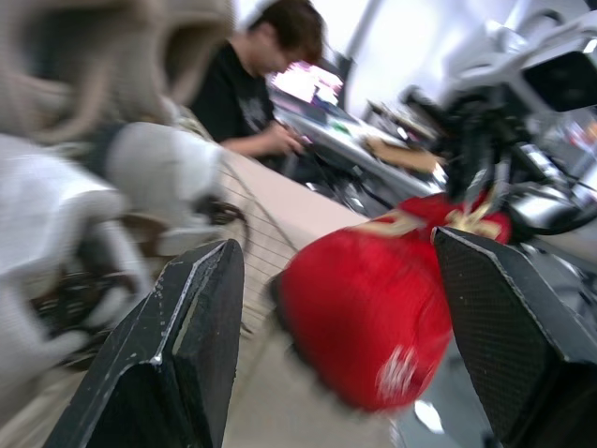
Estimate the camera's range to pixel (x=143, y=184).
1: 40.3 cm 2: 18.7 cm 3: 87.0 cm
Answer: 2
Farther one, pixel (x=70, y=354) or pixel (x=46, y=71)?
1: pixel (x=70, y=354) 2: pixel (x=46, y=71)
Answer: 2
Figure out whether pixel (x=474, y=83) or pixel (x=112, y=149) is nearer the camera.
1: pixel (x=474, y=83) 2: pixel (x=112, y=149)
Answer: 2
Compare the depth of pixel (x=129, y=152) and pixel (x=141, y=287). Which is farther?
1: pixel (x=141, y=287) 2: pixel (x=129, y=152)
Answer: 2
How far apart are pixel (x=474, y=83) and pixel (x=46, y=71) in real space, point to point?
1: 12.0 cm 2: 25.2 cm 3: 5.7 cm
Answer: 2
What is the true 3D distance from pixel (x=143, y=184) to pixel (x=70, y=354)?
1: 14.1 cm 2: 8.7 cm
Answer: 2
